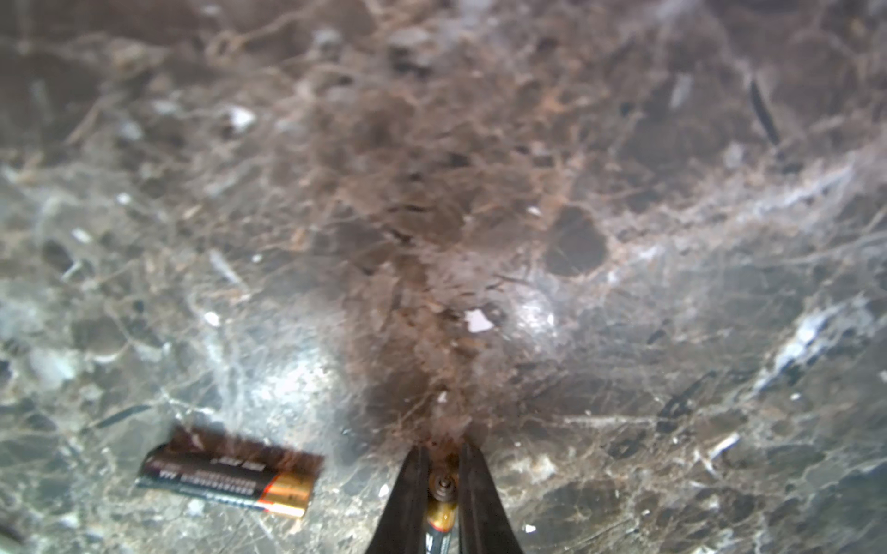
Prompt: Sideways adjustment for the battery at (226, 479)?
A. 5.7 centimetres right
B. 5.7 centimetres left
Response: B. 5.7 centimetres left

